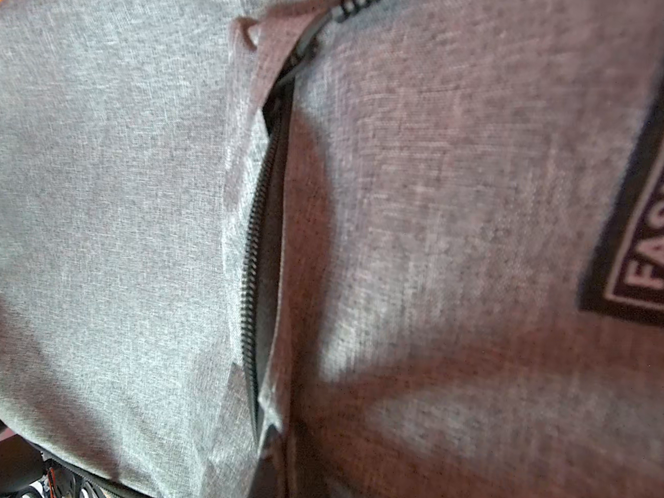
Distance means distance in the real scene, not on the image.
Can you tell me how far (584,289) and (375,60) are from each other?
0.062 meters

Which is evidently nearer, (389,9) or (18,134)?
(389,9)

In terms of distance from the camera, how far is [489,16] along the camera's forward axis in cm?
7.3

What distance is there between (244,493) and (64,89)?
17.0cm

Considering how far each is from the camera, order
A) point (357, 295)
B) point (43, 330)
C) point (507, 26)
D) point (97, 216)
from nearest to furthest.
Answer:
point (507, 26), point (357, 295), point (97, 216), point (43, 330)

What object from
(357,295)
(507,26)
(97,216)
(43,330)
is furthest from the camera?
(43,330)

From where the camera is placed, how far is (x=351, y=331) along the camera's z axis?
95 millimetres

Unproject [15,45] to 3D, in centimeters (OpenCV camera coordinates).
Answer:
(-14.5, -8.7, 13.8)

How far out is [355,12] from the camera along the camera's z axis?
0.082 meters

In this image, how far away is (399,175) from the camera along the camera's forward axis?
82 mm

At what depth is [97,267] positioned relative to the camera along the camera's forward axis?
0.142 m

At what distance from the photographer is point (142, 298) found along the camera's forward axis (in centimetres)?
13.3

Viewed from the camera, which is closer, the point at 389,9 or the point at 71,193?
the point at 389,9

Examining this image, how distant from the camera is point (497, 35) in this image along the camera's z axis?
0.239ft

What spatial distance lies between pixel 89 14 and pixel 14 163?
9.5 centimetres

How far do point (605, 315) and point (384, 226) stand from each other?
44mm

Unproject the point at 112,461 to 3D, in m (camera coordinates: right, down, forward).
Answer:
(-0.109, 0.099, 0.159)

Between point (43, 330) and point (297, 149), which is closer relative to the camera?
point (297, 149)

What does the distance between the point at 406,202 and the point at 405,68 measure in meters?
0.028

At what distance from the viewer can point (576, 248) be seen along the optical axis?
72 mm

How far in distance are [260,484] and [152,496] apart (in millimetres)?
132

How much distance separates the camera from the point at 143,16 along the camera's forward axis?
0.111m

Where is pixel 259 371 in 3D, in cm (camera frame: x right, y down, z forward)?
(-2.2, 3.4, 10.1)
